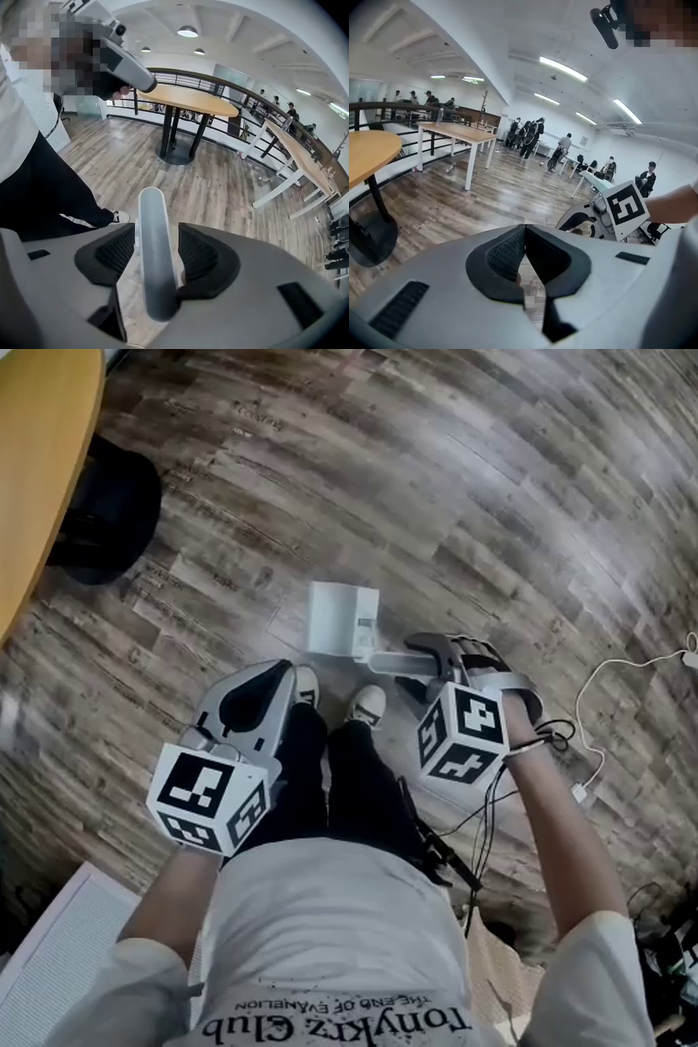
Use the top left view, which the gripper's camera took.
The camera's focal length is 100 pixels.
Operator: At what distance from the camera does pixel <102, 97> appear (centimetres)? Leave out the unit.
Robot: 11.6
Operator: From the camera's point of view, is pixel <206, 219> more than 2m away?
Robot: nope
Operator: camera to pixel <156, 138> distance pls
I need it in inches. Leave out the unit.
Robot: 61.4
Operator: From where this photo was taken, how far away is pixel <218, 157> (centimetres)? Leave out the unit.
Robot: 153.5
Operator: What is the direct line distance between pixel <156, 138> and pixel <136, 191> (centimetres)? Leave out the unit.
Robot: 95.0
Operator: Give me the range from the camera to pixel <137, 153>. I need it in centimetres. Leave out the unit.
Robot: 129.5
